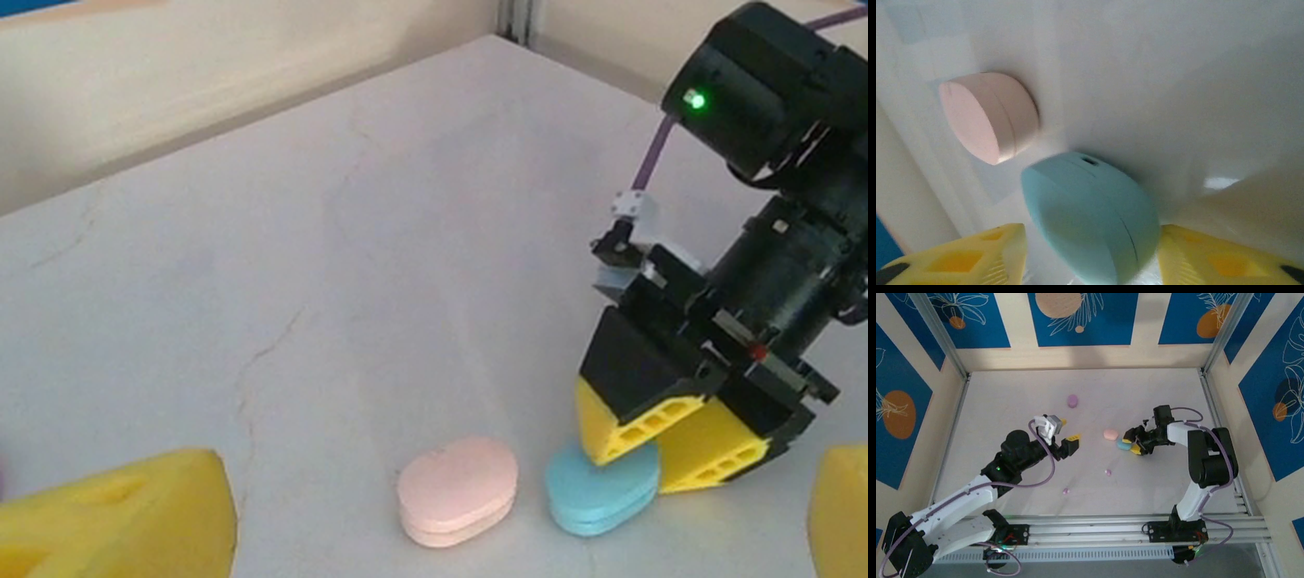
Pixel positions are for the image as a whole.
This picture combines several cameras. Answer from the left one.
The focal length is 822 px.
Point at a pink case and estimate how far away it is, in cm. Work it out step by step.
Position in the image: (457, 491)
Edge pixels: (399, 514), (518, 468)
Apparent size = √((518 − 399)² + (514 − 468)²) = 128 px
Physical size ≈ 5.9 cm
Depth = focal length × physical size / apparent size = 822 × 5.9 / 128 = 37.9 cm
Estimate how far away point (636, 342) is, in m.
0.367
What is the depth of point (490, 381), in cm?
46.7
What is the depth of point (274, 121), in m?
0.689
